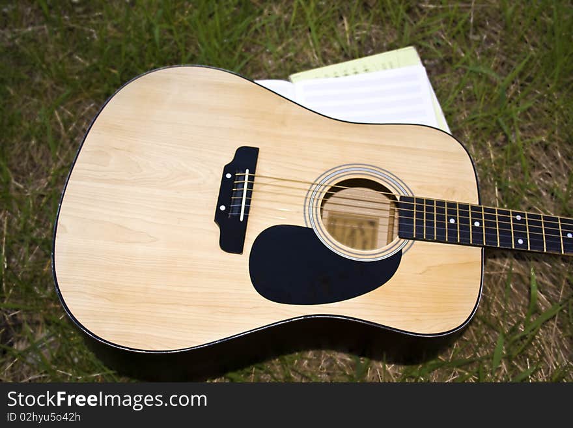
What size is the guitar body along its longest edge? Tell me briefly.
=> The estimated length of the guitar body is 19.4 inches.
What is the distance between the camera and the guitar body? Use a full sentence.
=> The guitar body appears at a camera distance of 31.4 inches.
Can the hand, opened 6.3 inches, get around the black pickguard? Return a boolean.
=> True
